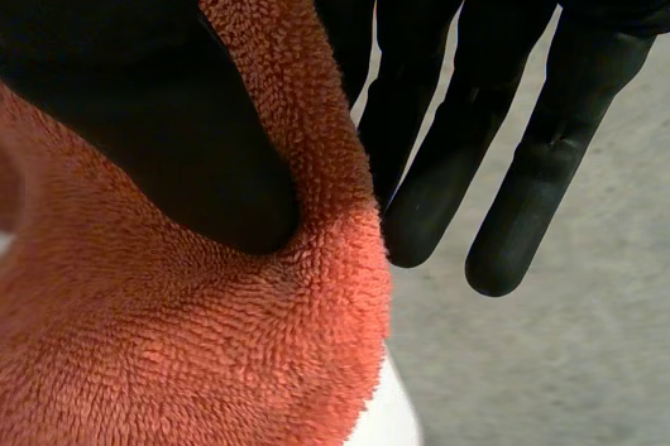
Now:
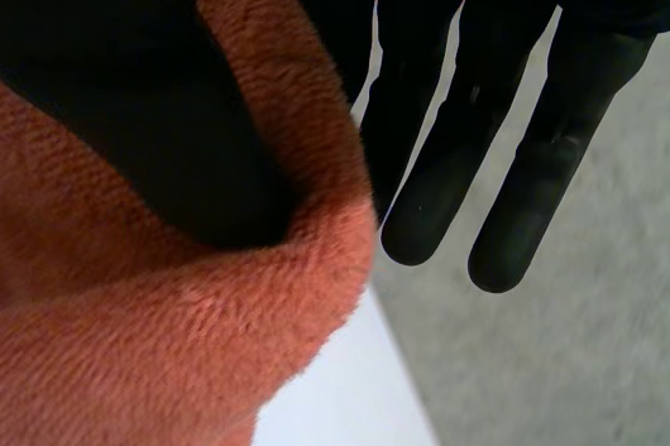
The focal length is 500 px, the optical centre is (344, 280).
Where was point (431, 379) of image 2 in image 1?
[408, 361]
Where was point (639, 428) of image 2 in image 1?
[573, 398]
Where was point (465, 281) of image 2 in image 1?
[433, 280]
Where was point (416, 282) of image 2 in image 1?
[394, 281]
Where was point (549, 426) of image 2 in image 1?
[503, 398]
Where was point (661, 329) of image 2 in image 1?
[587, 317]
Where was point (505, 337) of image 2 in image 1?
[465, 326]
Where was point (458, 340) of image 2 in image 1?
[428, 328]
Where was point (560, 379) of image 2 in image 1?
[510, 359]
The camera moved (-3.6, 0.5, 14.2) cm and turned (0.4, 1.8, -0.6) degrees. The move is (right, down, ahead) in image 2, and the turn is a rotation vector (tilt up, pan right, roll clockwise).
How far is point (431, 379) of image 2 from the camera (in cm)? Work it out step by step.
Same point in image 1: (408, 361)
Lens distortion: small
Without the rotation = (408, 361) rotated by (-0.4, -1.8, 0.6) degrees = (391, 365)
Shift in x = 391 - 431 = -40 px
Pixels from centre = 391 - 344 = 47 px
Depth = (focal length * move right - pixels from centre * move ahead) / shift = (500 * (-3.6) - 47 * 14.2) / (-40) = (-1800 - 667.4) / (-40) = -2467.4 / (-40) = 61.7 cm
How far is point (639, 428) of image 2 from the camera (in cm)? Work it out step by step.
Same point in image 1: (573, 398)
Lens distortion: small
Without the rotation = (573, 398) rotated by (-0.4, -1.8, 0.6) degrees = (553, 402)
Shift in x = 553 - 639 = -86 px
Pixels from centre = 553 - 344 = 209 px
Depth = (focal length * move right - pixels from centre * move ahead) / shift = (500 * (-3.6) - 209 * 14.2) / (-86) = (-1800 - 2967.8) / (-86) = -4767.8 / (-86) = 55.4 cm
